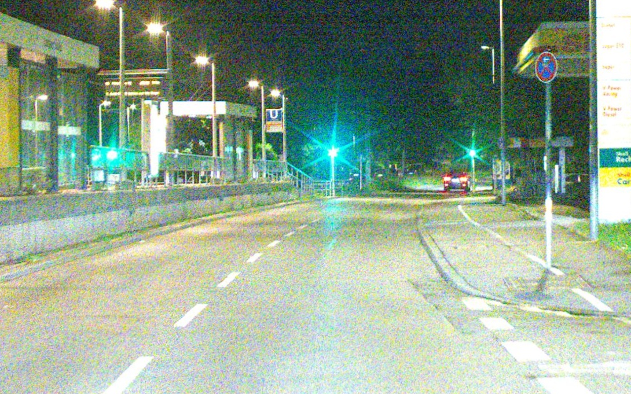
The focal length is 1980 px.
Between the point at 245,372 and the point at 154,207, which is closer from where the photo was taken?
the point at 245,372

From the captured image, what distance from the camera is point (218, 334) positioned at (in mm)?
17387

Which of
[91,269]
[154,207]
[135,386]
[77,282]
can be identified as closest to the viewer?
[135,386]

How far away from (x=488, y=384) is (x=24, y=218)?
54.0 feet

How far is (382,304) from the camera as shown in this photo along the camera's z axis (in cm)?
2129

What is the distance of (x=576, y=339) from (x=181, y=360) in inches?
153

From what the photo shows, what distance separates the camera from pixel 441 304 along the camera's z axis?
21707 mm

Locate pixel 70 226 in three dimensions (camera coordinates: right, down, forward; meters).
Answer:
(-4.14, 0.50, 33.61)

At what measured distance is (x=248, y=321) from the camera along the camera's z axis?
18.9 m

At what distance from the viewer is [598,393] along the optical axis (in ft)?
43.2

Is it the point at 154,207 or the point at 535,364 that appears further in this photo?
the point at 154,207

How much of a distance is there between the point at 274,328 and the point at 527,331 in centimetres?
233

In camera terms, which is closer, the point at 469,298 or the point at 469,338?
the point at 469,338

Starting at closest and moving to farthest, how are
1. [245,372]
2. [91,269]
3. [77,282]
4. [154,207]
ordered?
[245,372] → [77,282] → [91,269] → [154,207]

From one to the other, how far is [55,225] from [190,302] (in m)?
11.0

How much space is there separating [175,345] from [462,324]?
12.6 feet

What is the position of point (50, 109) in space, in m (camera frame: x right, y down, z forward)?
(-4.45, -1.46, 33.39)

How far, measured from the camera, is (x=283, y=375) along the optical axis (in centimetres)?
1422

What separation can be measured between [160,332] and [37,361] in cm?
263

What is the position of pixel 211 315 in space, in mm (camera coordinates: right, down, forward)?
(-1039, 1164, 19734)

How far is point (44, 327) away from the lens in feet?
58.5

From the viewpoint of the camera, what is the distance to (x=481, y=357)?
51.6 ft

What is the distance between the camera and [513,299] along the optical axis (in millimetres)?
22395
